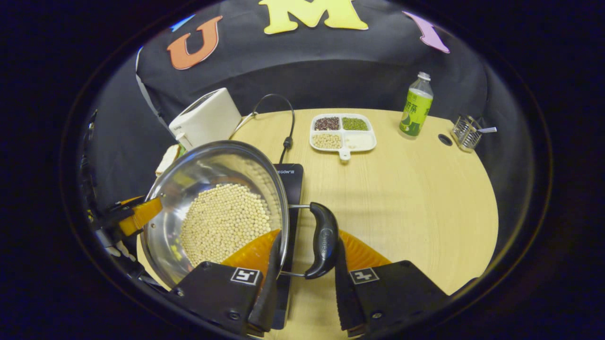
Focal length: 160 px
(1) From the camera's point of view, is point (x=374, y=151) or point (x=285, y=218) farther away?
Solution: point (x=374, y=151)
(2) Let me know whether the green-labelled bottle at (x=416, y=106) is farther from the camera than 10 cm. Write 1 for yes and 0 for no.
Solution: 1
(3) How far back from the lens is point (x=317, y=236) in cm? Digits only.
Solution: 11.4
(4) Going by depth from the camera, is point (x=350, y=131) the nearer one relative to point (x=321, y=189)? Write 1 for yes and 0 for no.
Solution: 0
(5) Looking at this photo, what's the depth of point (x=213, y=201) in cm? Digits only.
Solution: 21.4
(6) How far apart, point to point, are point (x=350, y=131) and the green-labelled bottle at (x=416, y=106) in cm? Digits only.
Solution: 18.5
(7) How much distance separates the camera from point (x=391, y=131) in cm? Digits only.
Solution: 35.0
